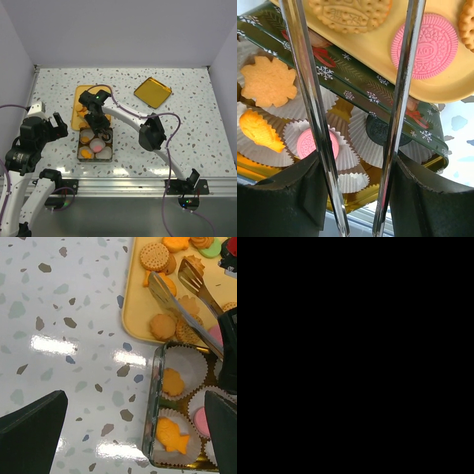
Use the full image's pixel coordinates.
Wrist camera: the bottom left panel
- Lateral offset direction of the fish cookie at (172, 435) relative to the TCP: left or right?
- right
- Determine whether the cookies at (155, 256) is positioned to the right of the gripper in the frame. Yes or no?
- yes
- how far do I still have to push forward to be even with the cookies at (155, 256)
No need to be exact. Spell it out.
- twelve inches
